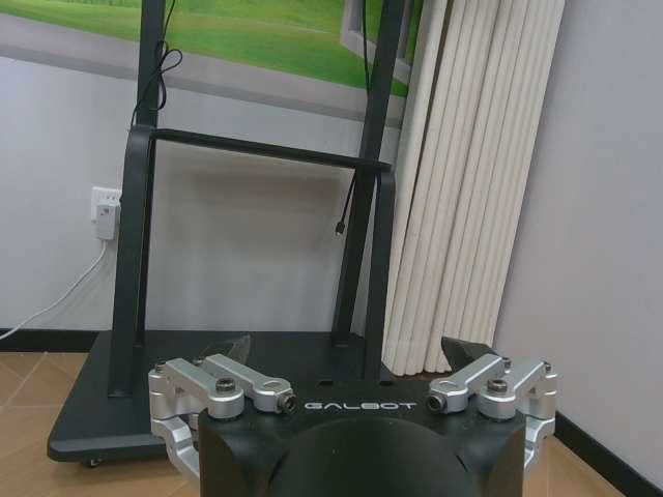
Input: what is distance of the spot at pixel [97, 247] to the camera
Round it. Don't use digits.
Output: one hundred centimetres
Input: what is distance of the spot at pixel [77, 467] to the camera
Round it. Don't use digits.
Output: sixty-nine centimetres
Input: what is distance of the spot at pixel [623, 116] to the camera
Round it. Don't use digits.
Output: ninety centimetres
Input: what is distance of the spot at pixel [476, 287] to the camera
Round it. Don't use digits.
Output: one hundred fifteen centimetres
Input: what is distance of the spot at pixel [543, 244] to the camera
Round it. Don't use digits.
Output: one hundred nine centimetres
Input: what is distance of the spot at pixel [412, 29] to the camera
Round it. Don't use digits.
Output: one hundred seven centimetres
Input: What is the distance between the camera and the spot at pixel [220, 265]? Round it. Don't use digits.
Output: one hundred nine centimetres
